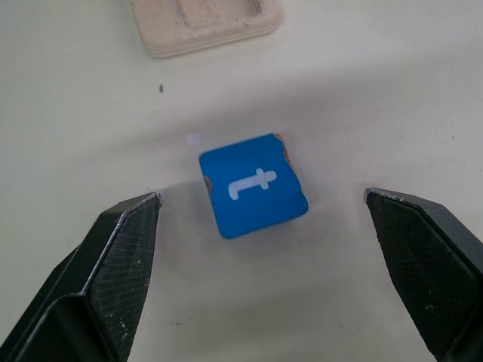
Relative to the camera, the pale wooden tray sits at a depth of 0.124 metres.
The width across the small blue block works out to 0.030 metres.
